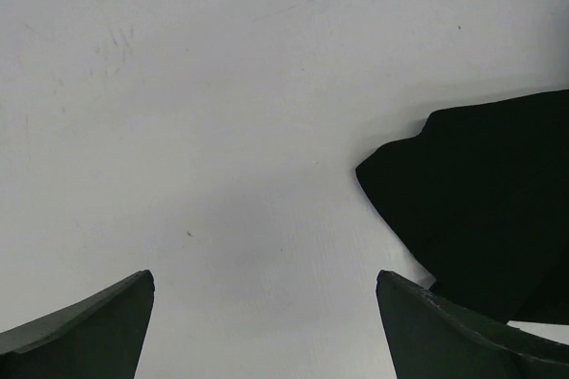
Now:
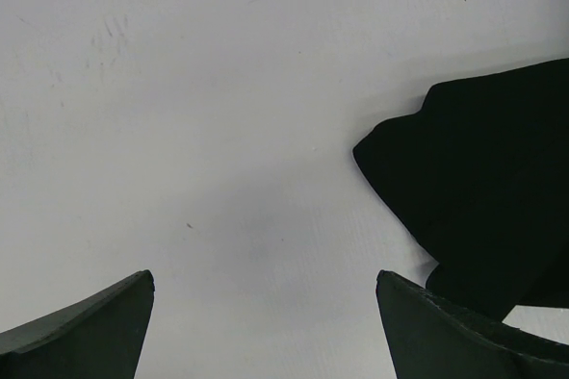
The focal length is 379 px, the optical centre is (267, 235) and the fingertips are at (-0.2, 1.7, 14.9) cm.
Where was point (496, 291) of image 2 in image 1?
[490, 307]
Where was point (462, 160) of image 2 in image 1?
[460, 181]
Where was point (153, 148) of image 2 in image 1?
[153, 155]
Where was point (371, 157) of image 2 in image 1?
[372, 175]
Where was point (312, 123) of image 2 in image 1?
[315, 141]
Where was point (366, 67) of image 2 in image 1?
[369, 91]
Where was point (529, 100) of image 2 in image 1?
[521, 128]
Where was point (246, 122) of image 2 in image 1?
[249, 135]
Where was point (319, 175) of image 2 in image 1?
[320, 191]
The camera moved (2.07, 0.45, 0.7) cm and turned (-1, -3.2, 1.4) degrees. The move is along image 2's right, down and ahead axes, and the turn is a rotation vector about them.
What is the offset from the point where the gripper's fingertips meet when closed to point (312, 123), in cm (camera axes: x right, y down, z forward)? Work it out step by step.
In image 1: (315, 141)
Lens distortion: small
With the camera's turn undone = (315, 141) rotated by (1, 3.2, -1.4) degrees = (335, 132)
Disparity in x = 335 - 312 = 23 px
Pixels from centre = 335 - 267 = 68 px
Depth = (focal length * move right - pixels from centre * move ahead) / disparity = (379 * 2.07 - 68 * 0.7) / 23 = (784.53 - 47.6) / 23 = 736.93 / 23 = 32.0 cm
Right of the camera = (x - centre x) * depth / focal length = (312 - 267) * 32.0 / 379 = 3.8 cm
Down from the camera = (y - centre y) * depth / focal length = (123 - 235) * 32.0 / 379 = -9.5 cm
Offset = (right, down, depth) - fingertips = (3.8, -9.5, 32.0) - (-0.2, 1.7, 14.9) = (4.0, -11.2, 17.1) cm
Between the fingers? no
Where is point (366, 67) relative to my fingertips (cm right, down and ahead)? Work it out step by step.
In image 1: (369, 91)
Lens distortion: small
With the camera's turn undone = (369, 91) rotated by (1, 3.2, -1.4) degrees = (389, 78)
Disparity in x = 389 - 366 = 23 px
Pixels from centre = 389 - 267 = 122 px
Depth = (focal length * move right - pixels from centre * move ahead) / disparity = (379 * 2.07 - 122 * 0.7) / 23 = (784.53 - 85.4) / 23 = 699.13 / 23 = 30.4 cm
Right of the camera = (x - centre x) * depth / focal length = (366 - 267) * 30.4 / 379 = 7.9 cm
Down from the camera = (y - centre y) * depth / focal length = (67 - 235) * 30.4 / 379 = -13.5 cm
Offset = (right, down, depth) - fingertips = (7.9, -13.5, 30.4) - (-0.2, 1.7, 14.9) = (8.1, -15.2, 15.5) cm
Between the fingers? no
